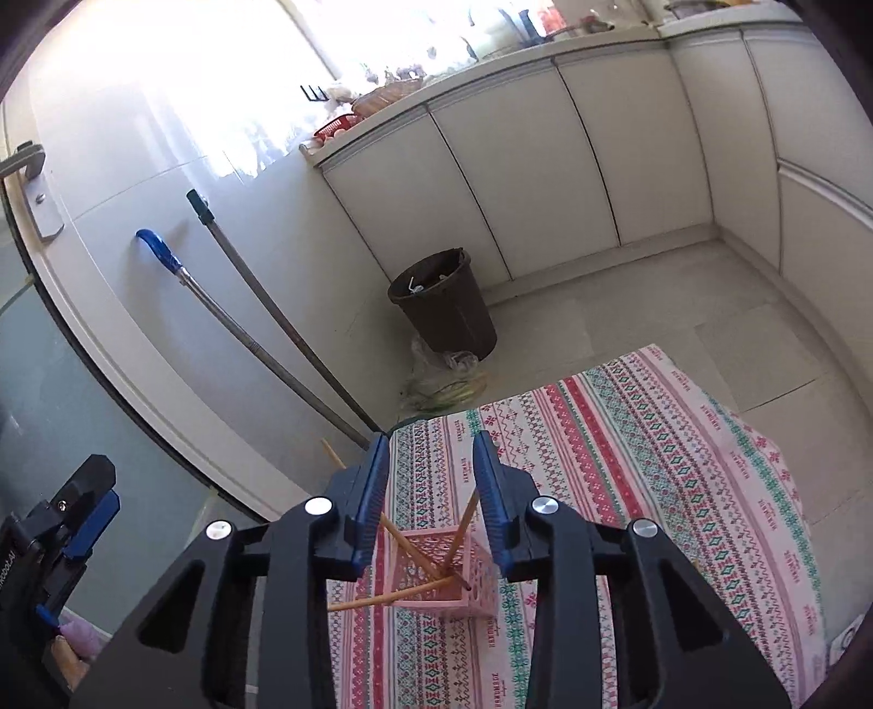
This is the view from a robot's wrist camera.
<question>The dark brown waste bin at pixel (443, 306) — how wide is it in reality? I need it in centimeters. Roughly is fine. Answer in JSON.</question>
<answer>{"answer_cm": 22}</answer>
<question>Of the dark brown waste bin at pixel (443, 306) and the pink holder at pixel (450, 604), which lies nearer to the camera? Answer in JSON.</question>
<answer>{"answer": "pink holder"}</answer>
